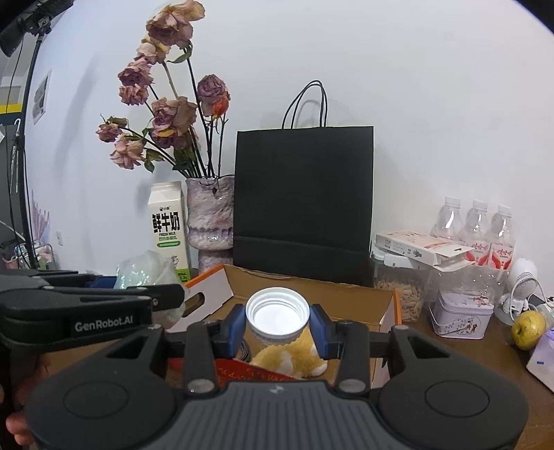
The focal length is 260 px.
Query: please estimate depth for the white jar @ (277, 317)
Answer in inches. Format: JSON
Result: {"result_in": 5.8}
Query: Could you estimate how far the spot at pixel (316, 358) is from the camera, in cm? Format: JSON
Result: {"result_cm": 28.1}
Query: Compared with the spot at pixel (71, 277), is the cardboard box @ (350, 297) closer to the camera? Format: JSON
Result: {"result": false}
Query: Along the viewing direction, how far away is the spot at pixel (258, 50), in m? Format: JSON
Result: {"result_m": 0.470}
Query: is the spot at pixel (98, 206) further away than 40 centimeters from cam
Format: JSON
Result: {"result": true}
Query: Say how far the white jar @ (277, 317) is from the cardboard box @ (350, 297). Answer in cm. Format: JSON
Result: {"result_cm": 29.6}
